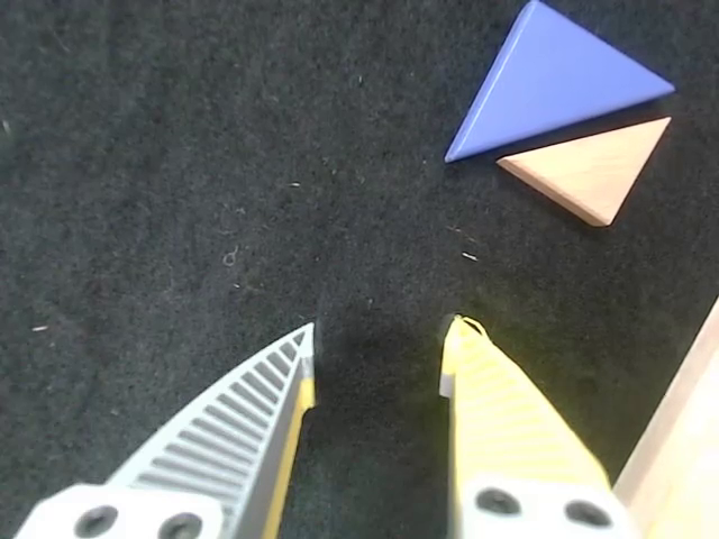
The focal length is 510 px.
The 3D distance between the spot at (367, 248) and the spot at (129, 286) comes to 6 centimeters.
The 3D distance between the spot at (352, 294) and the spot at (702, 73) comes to 12 centimeters.
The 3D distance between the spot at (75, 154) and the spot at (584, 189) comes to 14 centimeters.
